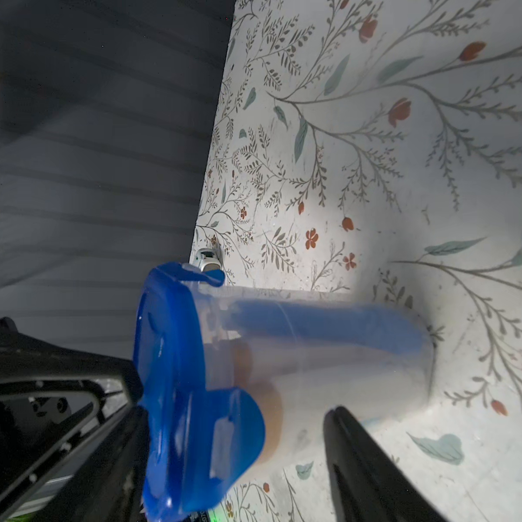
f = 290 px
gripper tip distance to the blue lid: 0.020 meters
